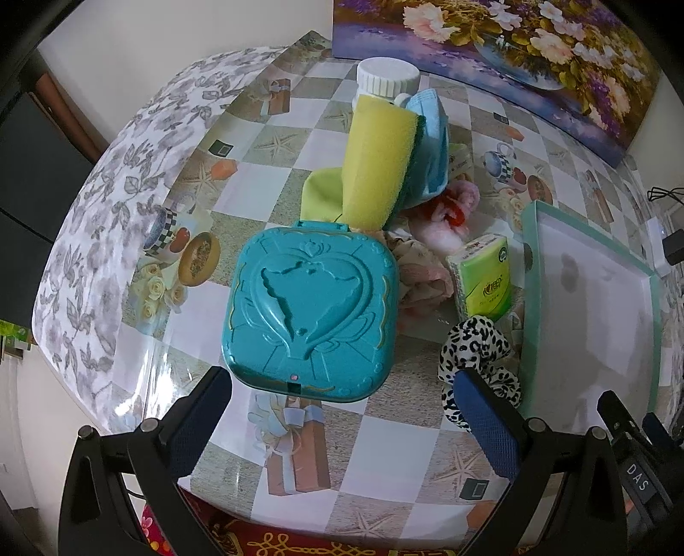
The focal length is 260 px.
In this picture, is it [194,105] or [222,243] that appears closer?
[222,243]

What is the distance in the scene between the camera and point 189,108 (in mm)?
294

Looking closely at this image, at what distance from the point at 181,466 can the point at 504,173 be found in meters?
0.352

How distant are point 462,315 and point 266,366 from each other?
0.463 feet

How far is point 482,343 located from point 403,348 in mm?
63

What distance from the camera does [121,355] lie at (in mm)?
188

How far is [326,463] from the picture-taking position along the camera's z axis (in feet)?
0.551

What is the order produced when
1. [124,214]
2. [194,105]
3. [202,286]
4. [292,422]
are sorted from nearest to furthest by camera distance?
[292,422] < [202,286] < [124,214] < [194,105]

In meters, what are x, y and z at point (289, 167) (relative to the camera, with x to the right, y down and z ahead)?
(-0.052, -0.129, 0.241)

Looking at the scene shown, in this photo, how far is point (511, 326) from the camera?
7.60 inches

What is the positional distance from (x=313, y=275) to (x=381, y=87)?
156mm

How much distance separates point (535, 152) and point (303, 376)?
387 mm

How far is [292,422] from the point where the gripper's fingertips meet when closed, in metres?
0.088

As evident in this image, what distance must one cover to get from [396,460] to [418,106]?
25.7 cm

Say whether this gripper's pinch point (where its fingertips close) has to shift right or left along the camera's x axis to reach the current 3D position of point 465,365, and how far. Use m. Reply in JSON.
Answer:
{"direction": "right", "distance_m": 0.081}

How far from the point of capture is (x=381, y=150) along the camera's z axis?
114 millimetres

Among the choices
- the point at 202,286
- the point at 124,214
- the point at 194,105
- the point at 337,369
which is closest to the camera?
the point at 337,369

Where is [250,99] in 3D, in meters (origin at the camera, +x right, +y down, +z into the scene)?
(-0.118, -0.254, 0.259)

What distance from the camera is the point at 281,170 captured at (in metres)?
0.240

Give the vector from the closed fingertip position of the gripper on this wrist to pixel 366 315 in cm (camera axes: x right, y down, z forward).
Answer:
(1.1, -2.5, -1.8)

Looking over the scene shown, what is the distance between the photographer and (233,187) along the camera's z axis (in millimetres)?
234

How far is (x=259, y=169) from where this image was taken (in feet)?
0.790

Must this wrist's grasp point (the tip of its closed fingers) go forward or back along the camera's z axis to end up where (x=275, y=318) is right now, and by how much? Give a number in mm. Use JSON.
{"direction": "back", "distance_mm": 20}

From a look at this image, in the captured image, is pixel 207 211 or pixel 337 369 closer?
pixel 337 369

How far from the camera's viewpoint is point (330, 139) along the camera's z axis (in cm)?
25.1

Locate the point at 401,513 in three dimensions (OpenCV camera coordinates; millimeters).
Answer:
(48, 175, 150)

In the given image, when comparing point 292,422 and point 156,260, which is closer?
point 292,422
